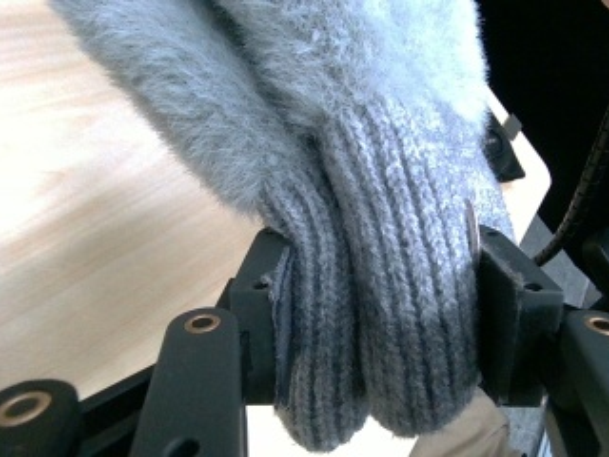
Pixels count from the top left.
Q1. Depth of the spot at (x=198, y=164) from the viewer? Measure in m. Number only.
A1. 0.092

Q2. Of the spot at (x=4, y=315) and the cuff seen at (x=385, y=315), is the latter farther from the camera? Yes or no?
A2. No

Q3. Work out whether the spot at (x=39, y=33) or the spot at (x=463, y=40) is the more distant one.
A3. spot at (x=39, y=33)

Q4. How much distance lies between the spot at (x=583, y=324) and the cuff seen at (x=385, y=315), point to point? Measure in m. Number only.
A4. 0.034

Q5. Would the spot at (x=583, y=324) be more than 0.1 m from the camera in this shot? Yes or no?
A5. No

